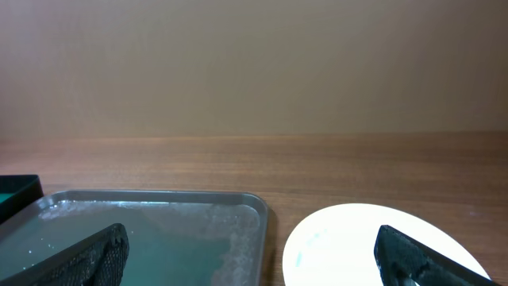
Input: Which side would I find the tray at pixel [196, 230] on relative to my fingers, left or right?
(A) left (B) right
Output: A
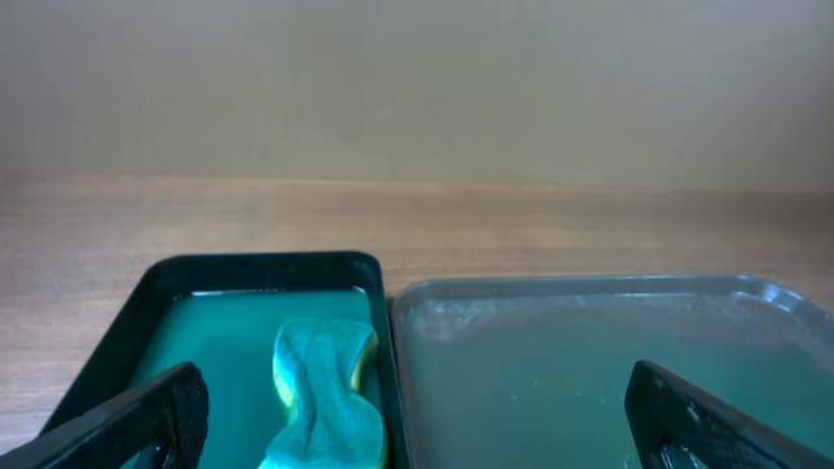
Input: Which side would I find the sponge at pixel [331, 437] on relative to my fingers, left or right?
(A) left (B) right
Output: A
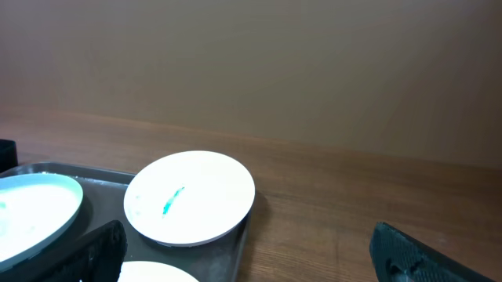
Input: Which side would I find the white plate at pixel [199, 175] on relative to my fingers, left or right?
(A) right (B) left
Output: B
